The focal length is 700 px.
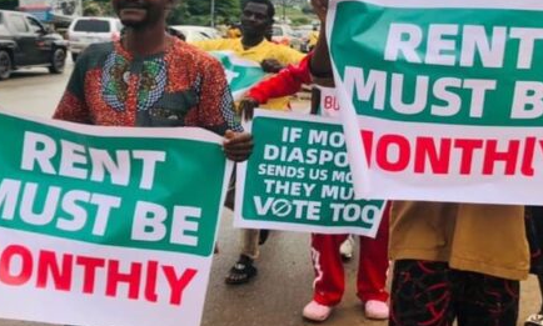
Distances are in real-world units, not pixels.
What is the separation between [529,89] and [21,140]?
178 centimetres

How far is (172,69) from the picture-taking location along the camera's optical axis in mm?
2450

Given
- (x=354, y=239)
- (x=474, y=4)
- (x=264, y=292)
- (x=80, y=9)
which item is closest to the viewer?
(x=474, y=4)

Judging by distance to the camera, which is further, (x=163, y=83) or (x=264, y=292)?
(x=264, y=292)

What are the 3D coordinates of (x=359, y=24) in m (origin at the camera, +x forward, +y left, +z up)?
(2.37, -0.30, 0.48)

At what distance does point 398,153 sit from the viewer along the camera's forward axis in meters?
2.36

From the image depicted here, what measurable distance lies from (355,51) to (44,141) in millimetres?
1146

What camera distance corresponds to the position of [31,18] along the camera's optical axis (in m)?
18.6

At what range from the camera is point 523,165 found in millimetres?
2317

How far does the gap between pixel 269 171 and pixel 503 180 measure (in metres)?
1.88

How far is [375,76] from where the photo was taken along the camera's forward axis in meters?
2.36

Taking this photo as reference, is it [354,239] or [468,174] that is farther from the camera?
[354,239]

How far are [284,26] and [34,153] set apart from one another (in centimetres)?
3509

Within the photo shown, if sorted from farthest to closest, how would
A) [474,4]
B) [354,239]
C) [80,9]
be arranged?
1. [80,9]
2. [354,239]
3. [474,4]

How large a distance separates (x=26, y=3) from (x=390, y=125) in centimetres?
5371

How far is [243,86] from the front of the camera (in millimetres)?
5357

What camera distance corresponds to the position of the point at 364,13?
2366mm

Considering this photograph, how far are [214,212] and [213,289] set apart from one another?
7.01 ft

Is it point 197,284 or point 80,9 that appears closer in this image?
point 197,284

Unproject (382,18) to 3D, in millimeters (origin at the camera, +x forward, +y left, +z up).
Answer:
(2366, -380, 498)

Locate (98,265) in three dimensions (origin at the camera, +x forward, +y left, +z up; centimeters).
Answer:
(249, 59, -35)

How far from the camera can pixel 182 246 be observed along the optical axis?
8.11 ft

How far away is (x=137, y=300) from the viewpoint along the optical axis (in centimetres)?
246
